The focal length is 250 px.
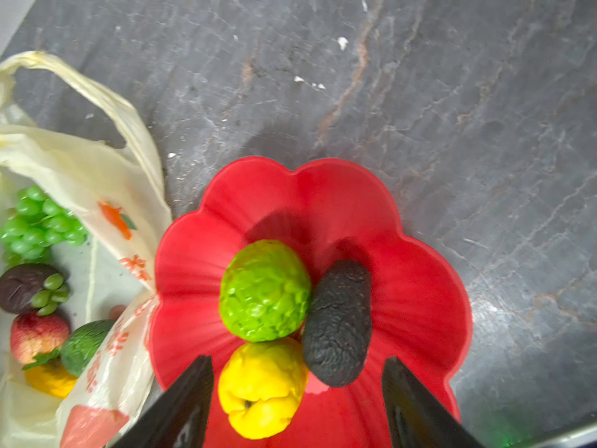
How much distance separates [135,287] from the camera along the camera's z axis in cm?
30.2

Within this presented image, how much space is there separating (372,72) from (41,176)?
285 millimetres

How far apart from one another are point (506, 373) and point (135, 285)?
370 millimetres

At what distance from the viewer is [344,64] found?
0.22m

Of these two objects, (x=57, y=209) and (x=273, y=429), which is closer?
(x=273, y=429)

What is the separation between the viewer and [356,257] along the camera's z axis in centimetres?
21.3

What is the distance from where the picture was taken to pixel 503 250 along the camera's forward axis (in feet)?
0.61

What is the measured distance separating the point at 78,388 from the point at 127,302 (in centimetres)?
9.3

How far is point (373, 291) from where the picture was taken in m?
0.21

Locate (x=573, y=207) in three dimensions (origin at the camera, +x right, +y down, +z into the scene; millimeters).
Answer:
(189, -11, 173)

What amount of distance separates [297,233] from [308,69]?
0.14m

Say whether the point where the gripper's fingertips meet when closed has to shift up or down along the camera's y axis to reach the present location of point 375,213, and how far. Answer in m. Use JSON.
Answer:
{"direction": "up", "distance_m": 0.057}

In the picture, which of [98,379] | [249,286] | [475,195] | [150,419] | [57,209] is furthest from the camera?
[57,209]

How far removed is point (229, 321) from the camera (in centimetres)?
18.3

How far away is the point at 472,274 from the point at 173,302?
25.4 centimetres

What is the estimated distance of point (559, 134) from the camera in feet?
0.58

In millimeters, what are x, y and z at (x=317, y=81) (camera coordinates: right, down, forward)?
(17, -123, 231)

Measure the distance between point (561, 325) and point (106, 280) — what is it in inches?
17.68

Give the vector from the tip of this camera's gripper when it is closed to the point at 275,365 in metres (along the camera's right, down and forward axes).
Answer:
(-0.016, 0.047, 0.090)

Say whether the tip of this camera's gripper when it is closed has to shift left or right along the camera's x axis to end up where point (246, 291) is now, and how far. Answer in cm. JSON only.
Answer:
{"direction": "left", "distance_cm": 3.4}

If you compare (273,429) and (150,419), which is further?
(273,429)

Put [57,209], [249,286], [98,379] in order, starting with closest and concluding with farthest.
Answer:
[249,286] → [98,379] → [57,209]

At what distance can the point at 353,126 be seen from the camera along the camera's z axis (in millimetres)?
221

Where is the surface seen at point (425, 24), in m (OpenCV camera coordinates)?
(0.103, -0.151, 0.203)

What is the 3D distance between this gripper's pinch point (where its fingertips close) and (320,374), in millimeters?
94

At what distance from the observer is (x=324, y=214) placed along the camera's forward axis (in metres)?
0.21
